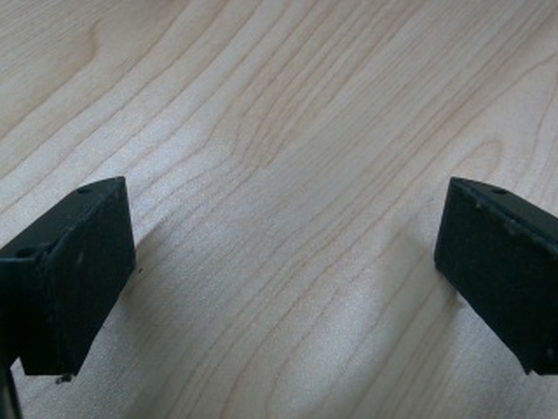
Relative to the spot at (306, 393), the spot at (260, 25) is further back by 4.8cm.
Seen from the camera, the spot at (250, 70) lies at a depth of 12.6cm.
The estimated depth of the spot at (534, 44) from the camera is 13.9cm.
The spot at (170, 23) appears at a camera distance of 13.4cm.
